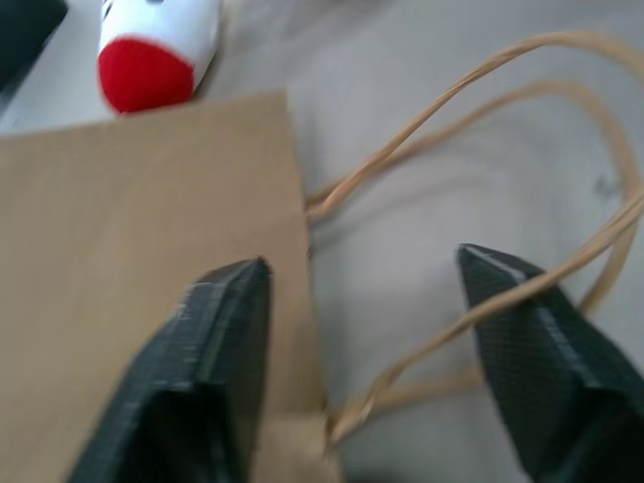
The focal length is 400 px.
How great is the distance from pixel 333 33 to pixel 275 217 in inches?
4.44

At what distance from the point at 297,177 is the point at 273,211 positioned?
0.016 m

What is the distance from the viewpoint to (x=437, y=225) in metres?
0.117

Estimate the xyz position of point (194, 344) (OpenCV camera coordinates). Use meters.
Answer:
(-0.020, 0.016, 0.061)

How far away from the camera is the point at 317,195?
13.5cm

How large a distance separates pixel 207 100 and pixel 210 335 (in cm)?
19.3

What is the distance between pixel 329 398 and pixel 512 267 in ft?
0.177

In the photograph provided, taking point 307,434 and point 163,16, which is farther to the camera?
point 163,16

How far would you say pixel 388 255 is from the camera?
0.391 feet

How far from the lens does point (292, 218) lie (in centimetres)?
13.1

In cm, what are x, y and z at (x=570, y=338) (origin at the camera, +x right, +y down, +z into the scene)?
(3.9, 1.5, 6.2)

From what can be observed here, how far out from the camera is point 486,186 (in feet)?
0.377

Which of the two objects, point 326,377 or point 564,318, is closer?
point 564,318

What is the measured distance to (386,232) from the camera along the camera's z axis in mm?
123

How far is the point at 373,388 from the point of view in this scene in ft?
0.304

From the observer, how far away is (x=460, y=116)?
129 millimetres

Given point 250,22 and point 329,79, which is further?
point 250,22
